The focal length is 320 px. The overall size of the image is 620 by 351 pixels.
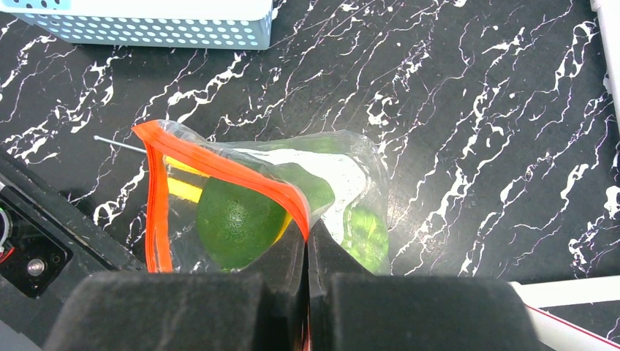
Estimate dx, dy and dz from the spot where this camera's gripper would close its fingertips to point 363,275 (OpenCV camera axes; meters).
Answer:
(0.008, -0.009, -0.115)

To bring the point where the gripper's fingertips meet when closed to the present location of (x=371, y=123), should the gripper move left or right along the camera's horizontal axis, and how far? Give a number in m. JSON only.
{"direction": "right", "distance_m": 0.077}

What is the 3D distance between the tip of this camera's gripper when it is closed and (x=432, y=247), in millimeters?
281

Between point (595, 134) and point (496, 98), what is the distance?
127 millimetres

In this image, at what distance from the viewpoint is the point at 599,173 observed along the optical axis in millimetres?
382

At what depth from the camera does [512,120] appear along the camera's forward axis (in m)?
0.390

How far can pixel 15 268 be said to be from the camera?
384 millimetres

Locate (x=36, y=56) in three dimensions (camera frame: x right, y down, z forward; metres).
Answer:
(-0.359, -0.160, 0.411)

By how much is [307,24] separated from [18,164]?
0.411 meters

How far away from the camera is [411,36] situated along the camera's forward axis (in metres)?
0.402

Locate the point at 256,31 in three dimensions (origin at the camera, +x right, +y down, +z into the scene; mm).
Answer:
(-59, -163, 350)

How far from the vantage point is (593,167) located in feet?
1.257

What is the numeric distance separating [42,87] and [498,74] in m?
0.586

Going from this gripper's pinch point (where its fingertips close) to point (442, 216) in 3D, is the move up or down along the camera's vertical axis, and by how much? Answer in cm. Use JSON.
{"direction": "down", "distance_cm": 2.7}

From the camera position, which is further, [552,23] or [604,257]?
[552,23]

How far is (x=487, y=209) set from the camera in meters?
0.382

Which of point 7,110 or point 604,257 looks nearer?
point 604,257

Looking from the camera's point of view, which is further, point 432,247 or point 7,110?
point 7,110

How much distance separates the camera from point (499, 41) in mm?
399

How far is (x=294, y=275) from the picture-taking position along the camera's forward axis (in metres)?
0.080

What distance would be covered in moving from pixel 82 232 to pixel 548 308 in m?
0.571

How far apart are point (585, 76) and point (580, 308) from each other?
0.927 feet

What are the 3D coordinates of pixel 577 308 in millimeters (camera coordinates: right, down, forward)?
(314, 153, 368)

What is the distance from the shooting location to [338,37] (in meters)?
0.404

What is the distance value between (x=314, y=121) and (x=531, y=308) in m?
0.296
